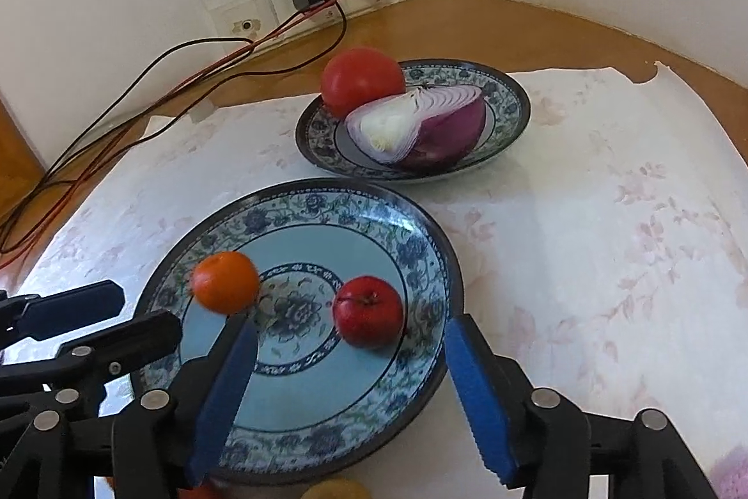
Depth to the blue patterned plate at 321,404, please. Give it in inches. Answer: 6.1 in
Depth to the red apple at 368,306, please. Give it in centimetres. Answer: 15.5 cm
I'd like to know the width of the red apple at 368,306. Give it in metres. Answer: 0.029 m
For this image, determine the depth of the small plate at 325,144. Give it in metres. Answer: 0.289 m
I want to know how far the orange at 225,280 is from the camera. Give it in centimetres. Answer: 18.5 cm
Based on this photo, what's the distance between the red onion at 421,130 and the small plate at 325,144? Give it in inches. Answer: 4.3 in
